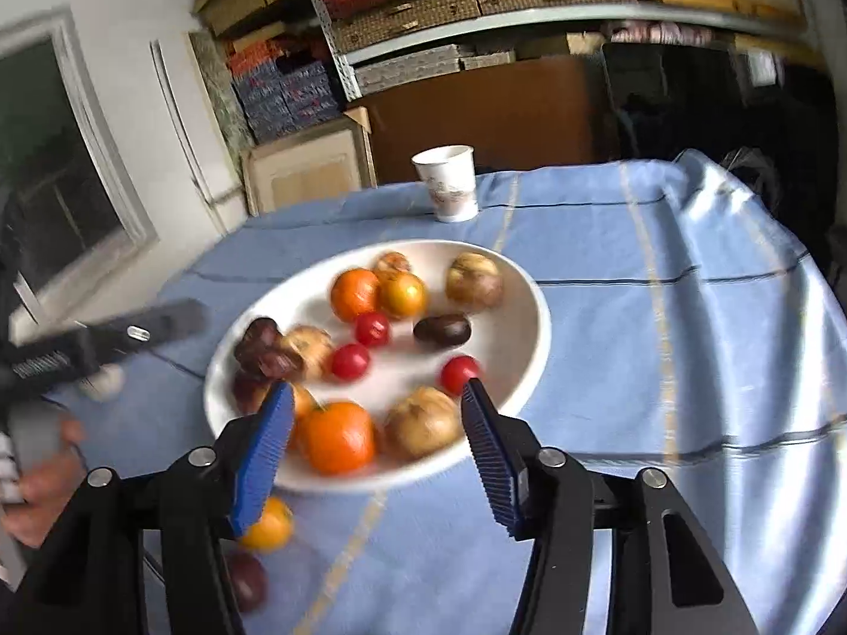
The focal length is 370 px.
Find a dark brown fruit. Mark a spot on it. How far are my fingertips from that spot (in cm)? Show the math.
Where the fingertips would meet: at (382, 394), depth ≈ 12.9 cm
Dark brown fruit: at (441, 331), depth ≈ 24.7 cm
Ahead = object depth - fingertip depth = 24.7 - 12.9 = 11.8 cm
Right of the fingertips ≈ 4.1 cm
Down from the fingertips ≈ -1.0 cm
Total distance = √(ahead² + right² + down²) = √(11.8² + 4.1² + (-1.0)²) = 12.5 cm
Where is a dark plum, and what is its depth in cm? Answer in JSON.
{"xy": [246, 579], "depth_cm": 13.6}
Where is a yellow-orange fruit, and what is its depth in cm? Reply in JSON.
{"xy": [270, 525], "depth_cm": 16.2}
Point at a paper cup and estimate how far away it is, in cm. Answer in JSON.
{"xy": [449, 183], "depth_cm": 41.9}
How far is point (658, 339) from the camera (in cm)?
20.4
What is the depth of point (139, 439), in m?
0.28
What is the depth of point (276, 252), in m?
0.55
